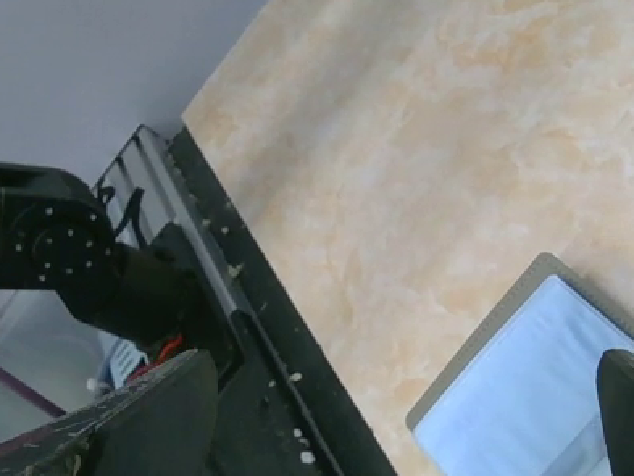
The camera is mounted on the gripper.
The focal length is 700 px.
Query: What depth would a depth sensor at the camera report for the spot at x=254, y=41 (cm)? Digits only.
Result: 68.4
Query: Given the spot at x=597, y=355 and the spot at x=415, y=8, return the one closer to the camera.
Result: spot at x=597, y=355
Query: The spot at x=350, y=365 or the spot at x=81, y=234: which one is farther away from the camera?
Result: spot at x=81, y=234
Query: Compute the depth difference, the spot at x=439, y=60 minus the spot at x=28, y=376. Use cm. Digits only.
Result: -23.7
